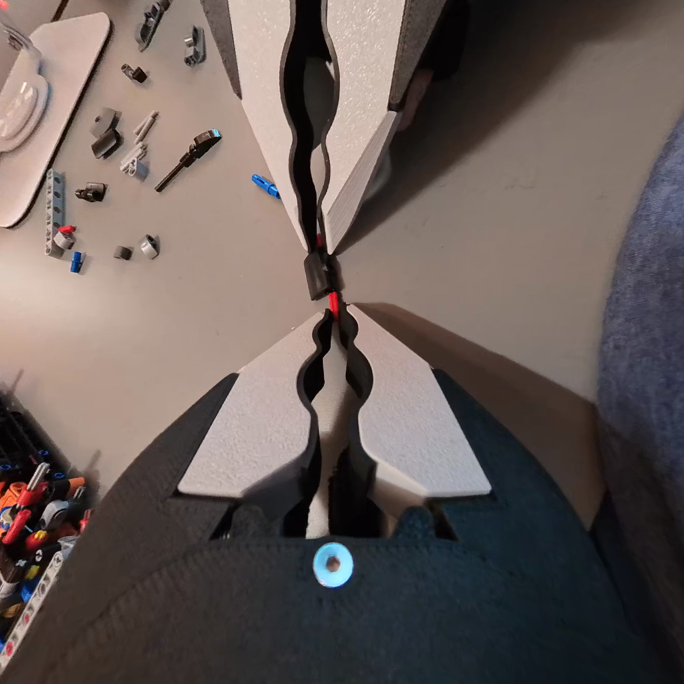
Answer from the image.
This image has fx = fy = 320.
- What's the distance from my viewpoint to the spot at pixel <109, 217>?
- Roughly 23.9 cm
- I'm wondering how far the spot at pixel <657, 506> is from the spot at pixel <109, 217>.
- Roughly 33.3 cm
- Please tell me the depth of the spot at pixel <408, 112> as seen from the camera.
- Roughly 13.1 cm
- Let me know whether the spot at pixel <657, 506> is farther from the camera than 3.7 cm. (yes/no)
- Yes
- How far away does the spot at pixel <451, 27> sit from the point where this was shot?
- Roughly 11.5 cm
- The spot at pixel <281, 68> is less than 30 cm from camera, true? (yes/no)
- Yes
